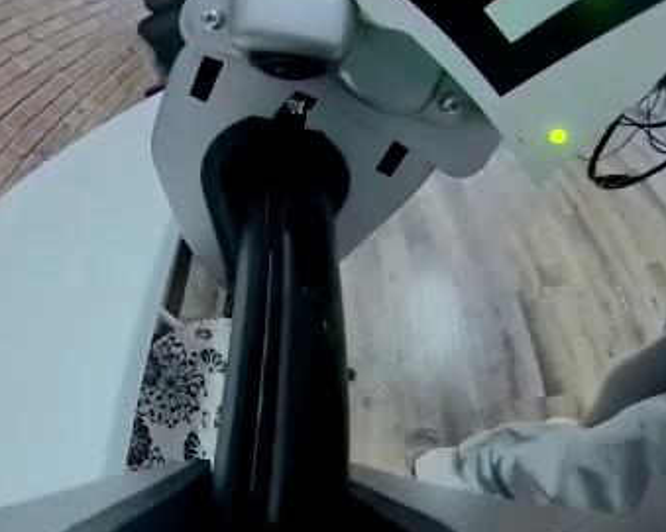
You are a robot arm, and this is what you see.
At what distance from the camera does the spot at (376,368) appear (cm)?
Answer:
Maybe 83.8 cm.
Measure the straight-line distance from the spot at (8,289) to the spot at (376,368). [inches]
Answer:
Best guess: 33.1 in.
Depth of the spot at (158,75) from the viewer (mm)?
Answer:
About 1168 mm from the camera.
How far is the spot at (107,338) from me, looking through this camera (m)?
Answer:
About 0.113 m from the camera.
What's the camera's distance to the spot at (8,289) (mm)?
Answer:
It's 165 mm away.
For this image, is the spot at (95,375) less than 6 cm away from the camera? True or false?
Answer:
False
